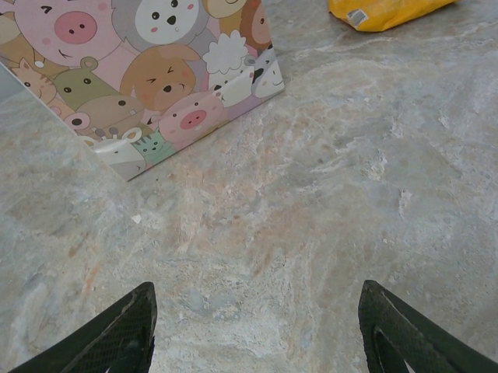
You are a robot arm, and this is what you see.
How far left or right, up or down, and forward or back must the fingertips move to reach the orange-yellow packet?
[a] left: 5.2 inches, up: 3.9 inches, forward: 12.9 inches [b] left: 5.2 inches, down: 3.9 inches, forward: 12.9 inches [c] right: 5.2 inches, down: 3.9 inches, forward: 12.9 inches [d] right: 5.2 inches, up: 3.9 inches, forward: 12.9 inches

[d]

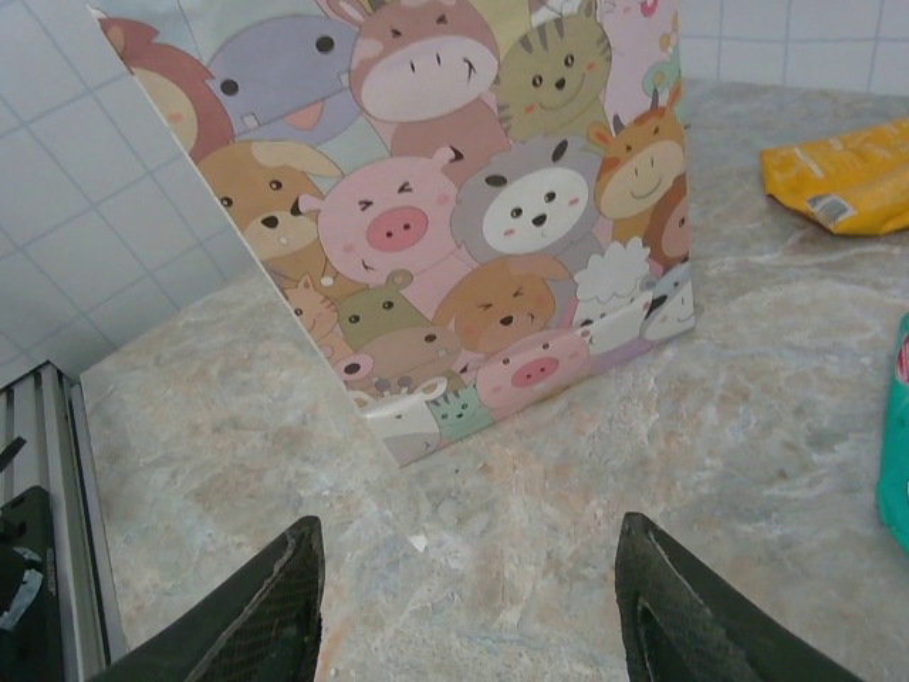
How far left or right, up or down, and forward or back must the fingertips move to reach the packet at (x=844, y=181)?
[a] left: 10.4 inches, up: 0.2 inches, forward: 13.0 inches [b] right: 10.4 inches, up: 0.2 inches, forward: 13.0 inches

[b]

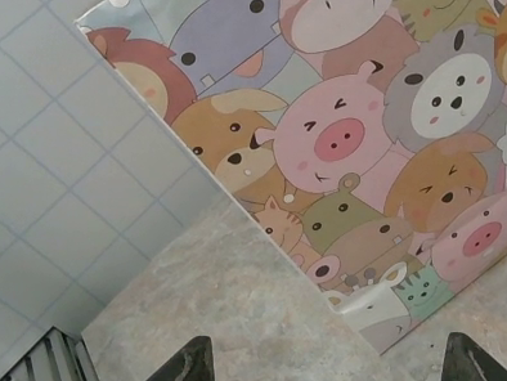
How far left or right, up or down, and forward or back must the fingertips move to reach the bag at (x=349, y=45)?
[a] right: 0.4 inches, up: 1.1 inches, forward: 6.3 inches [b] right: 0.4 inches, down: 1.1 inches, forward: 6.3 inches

[a]

